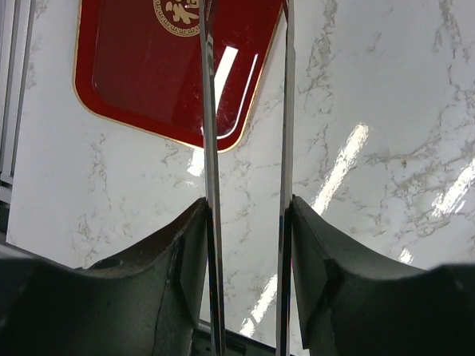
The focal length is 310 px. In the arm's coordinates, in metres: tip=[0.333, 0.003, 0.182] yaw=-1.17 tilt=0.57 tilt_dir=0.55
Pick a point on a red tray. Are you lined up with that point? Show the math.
Red tray: at (152, 61)
Spot straight below the gripper: (266, 131)
Error right in the image ≈ -0.108 m
Error up in the image ≈ 0.068 m
Image right, in the arm's axes = (cos(yaw), sin(yaw)) = (cos(-1.17), sin(-1.17)) = (0.390, -0.921)
Image up, in the arm's axes = (-sin(yaw), cos(yaw)) = (0.921, 0.390)
Move = error right × image right + error up × image up = -0.108 × (0.390, -0.921) + 0.068 × (0.921, 0.390) = (0.021, 0.126) m
Goal = tip + move = (0.333, 0.003) + (0.021, 0.126) = (0.354, 0.129) m
Length of the move = √(0.021² + 0.126²) = 0.128 m
Lined up (within 0.02 m)? 0.128 ≥ 0.02, so no
